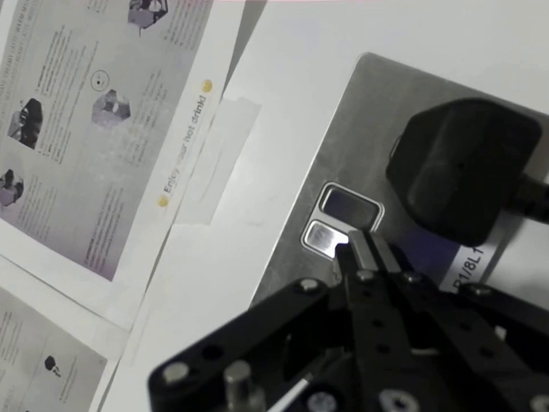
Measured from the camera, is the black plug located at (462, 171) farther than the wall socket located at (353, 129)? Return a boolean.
False
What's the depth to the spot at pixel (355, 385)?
~7.8 cm
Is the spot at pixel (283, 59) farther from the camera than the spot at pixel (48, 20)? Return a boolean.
False
